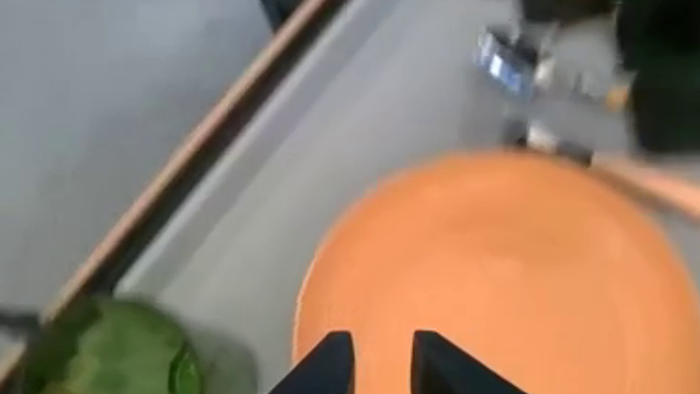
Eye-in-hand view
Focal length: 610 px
Question: Find the depth of point (659, 86). Tell me briefly.
Answer: Estimated at 30.0 centimetres.

Question: How far into the scene is point (288, 260), counting from the camera? Tell me briefly.
Answer: 43.5 centimetres from the camera.

Question: I'd like the distance from the camera to point (549, 254). Tell me briefly.
Answer: 41.6 centimetres or so.

Question: Give me the depth of point (383, 30). Tell me briefly.
Answer: 47.9 centimetres or so.

Question: camera to point (98, 301) distance pls
Tell me briefly.
Answer: 29.9 centimetres from the camera.

Question: Say how far point (333, 0) is from point (288, 260). Tell me briefly.
Answer: They're about 20.4 centimetres apart.

Question: Along the viewing direction, how far away is point (64, 333)? Tell me briefly.
Answer: The camera is 29.1 centimetres from point (64, 333).

Question: distance camera point (333, 0)
Tell me briefly.
Answer: Point (333, 0) sits about 48.1 centimetres away.

